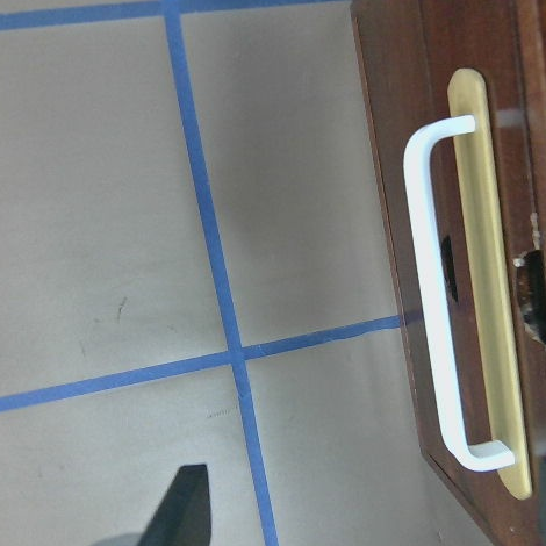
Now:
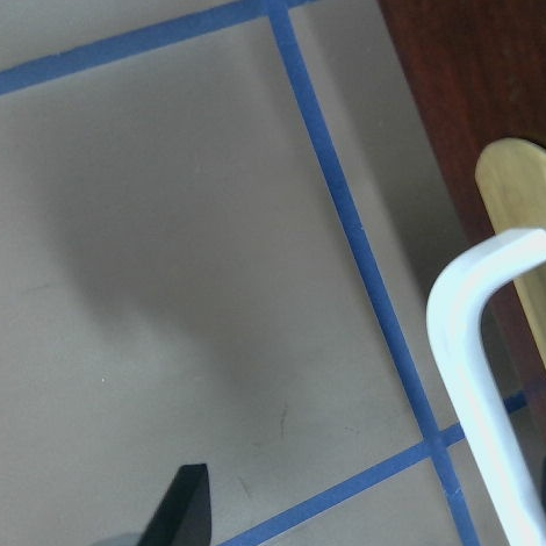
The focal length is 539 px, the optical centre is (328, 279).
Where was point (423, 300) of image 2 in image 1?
[246, 246]
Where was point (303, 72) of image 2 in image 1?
[183, 61]
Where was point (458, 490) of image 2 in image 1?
[248, 395]
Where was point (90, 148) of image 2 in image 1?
[15, 83]
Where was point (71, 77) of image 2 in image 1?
[11, 31]
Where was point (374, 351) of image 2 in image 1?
[201, 275]
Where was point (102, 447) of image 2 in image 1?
out of view
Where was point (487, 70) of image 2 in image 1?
moved
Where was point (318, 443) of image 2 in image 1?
[145, 331]
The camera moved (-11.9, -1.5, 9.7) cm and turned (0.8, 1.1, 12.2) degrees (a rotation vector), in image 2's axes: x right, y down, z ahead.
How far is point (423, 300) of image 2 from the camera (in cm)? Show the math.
Match in image 1: (246, 246)
Lens distortion: small
With the camera's turn undone = (246, 246) rotated by (-0.8, -1.1, -12.2) degrees = (231, 273)
Parallax in x = 231 − 423 = -192 px
Pixels from centre = 231 − 328 = -97 px
Depth = (focal length × move right − pixels from centre × move ahead) ÷ parallax = (539 × (-11.9) − (-97) × 9.7) ÷ (-192) = (-6414.1 − (-940.9)) ÷ (-192) = -5473.2 ÷ (-192) = 28.5 cm
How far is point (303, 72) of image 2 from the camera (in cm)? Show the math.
Match in image 1: (183, 61)
Lens distortion: small
With the camera's turn undone = (183, 61) rotated by (-0.8, -1.1, -12.2) degrees = (131, 105)
Parallax in x = 131 − 303 = -172 px
Pixels from centre = 131 − 328 = -197 px
Depth = (focal length × move right − pixels from centre × move ahead) ÷ parallax = (539 × (-11.9) − (-197) × 9.7) ÷ (-172) = (-6414.1 − (-1910.9)) ÷ (-172) = -4503.2 ÷ (-172) = 26.2 cm
